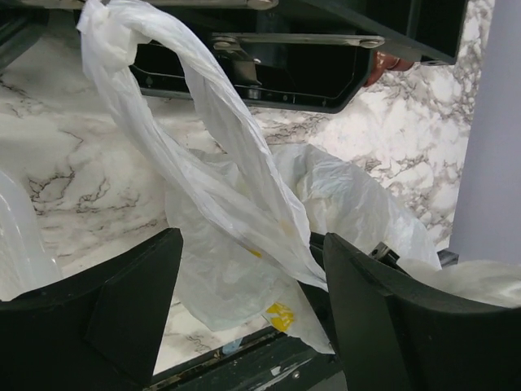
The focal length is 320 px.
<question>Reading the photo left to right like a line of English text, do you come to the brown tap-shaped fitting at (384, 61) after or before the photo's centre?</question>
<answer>After</answer>
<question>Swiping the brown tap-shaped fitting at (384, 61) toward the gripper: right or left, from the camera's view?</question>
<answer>Left</answer>
